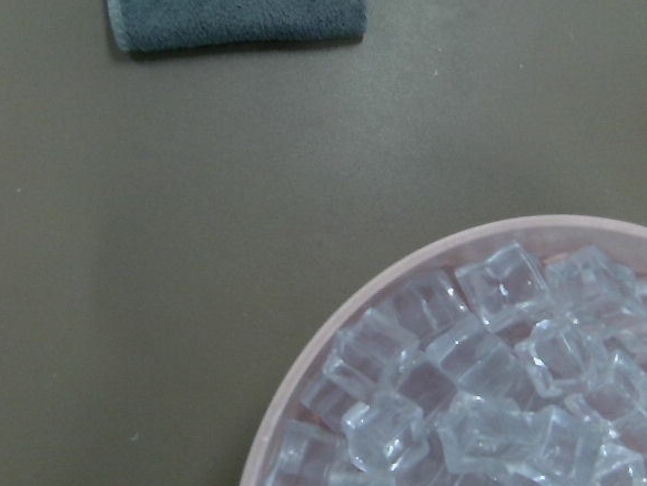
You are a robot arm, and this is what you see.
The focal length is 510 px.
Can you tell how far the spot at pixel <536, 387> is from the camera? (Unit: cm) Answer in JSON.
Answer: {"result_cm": 18.1}
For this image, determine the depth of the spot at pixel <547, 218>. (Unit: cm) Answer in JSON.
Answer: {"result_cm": 15.8}
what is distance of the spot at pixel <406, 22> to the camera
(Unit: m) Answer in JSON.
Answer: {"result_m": 0.268}
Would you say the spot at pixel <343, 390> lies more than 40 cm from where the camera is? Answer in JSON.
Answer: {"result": false}
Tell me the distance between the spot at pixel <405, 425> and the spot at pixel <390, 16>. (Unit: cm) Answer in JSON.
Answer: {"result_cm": 20.2}
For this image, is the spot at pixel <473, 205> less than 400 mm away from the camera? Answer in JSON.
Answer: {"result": true}
